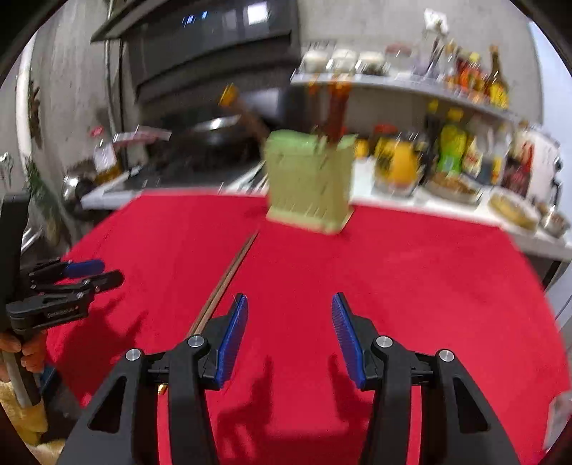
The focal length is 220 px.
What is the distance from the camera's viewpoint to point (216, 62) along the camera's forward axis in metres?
0.626

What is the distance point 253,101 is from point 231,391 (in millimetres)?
912

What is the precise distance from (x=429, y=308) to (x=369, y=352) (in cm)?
19.0

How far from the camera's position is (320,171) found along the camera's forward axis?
29.6 centimetres

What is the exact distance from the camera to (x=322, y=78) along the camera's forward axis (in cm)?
52.5

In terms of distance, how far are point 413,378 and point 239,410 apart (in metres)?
0.145

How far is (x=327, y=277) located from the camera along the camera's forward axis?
26.2 cm

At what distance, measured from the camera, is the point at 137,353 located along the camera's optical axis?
0.202ft

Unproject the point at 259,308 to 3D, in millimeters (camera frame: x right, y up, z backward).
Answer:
(-32, -69, -231)

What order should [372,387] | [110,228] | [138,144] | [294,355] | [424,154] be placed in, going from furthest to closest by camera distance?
[138,144], [110,228], [424,154], [294,355], [372,387]

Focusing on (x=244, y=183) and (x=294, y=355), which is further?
(x=244, y=183)

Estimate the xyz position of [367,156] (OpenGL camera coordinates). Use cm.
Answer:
(28.5, 31.5, -71.3)

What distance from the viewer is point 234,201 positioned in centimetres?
45.5

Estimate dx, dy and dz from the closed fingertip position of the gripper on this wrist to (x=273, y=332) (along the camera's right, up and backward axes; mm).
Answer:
(-16, -51, -76)

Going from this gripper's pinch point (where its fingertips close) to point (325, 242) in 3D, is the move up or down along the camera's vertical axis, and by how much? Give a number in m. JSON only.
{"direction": "up", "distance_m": 0.039}

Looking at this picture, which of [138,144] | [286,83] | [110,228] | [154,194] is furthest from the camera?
[138,144]

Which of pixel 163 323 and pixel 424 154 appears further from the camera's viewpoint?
pixel 424 154

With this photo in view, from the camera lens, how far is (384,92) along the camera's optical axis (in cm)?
58.3

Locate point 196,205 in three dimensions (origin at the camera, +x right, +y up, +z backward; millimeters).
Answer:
(-206, 87, -459)

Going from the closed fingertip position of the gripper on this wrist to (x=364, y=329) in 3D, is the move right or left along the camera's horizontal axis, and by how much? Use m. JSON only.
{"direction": "right", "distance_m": 0.031}

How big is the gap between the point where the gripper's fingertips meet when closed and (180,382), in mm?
84

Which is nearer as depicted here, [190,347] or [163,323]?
[190,347]

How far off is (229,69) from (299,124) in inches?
14.75

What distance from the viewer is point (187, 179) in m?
0.620

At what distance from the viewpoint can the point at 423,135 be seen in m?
0.581

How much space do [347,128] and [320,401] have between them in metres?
0.814

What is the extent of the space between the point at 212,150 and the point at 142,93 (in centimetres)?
74.9
